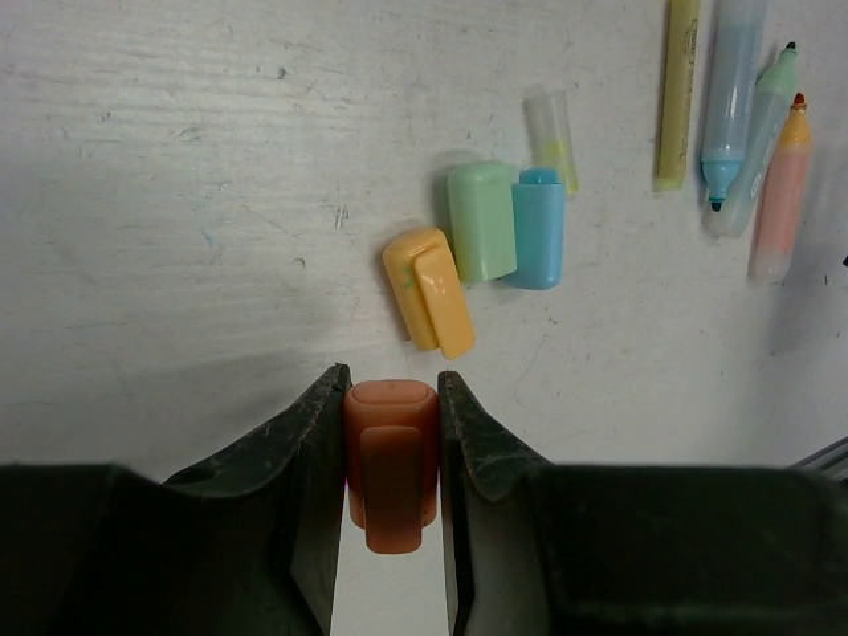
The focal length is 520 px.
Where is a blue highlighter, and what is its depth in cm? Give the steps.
Location: (539, 191)
Opposite edges: (530, 288), (545, 168)
Size in pixels = sqrt((545 - 530)^2 + (288 - 168)^2) = 121 px
Real size: about 4.7 cm
Depth = focal length * real size / size in pixels = 520 * 4.7 / 121 = 20.2 cm
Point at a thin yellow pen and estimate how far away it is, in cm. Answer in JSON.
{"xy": [676, 49], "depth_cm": 22.4}
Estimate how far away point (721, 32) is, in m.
0.240
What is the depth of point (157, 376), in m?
0.152
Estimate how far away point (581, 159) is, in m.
0.219
